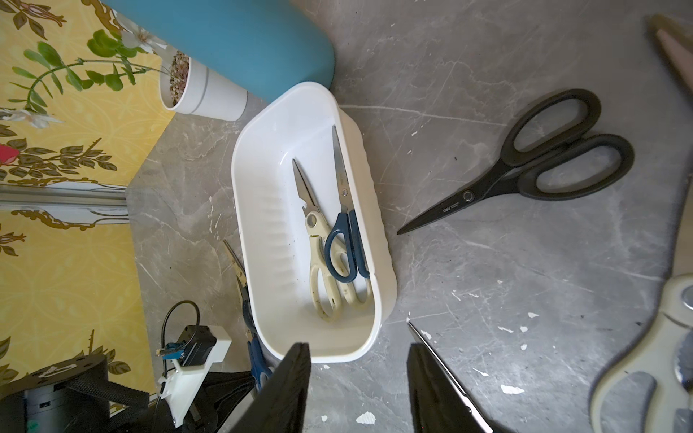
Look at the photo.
how far away is the spot at (297,82) from the camera in this shot
Answer: 10.2 inches
Quick one: depth of the spot at (539,128)?
Answer: 7.6 inches
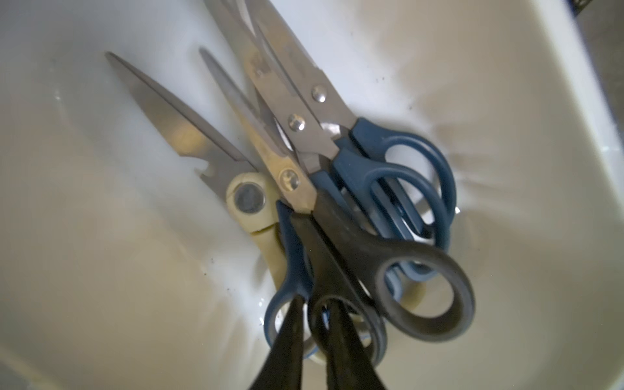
how far away is the spot at (132,26) from the camera in this shot
Answer: 3.8 inches
Quick one: depth of the spot at (128,104)?
Answer: 4.1 inches
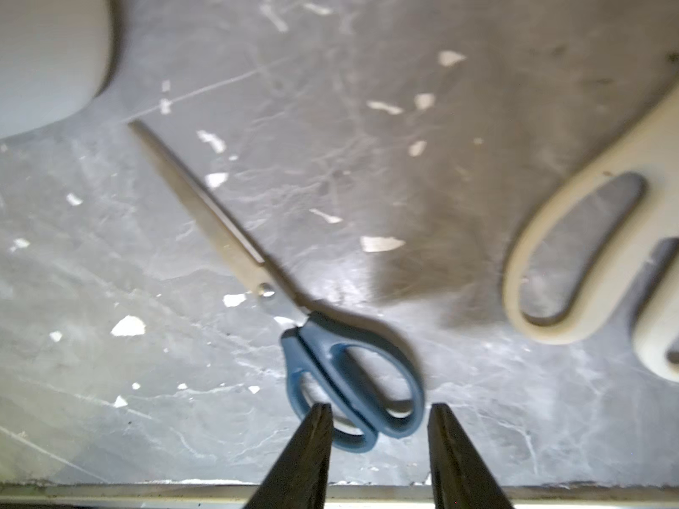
how far away is the spot at (62,292) from the camera in this shot
Answer: 7.3 inches
Quick one: depth of the spot at (46,393)?
Answer: 9.5 inches
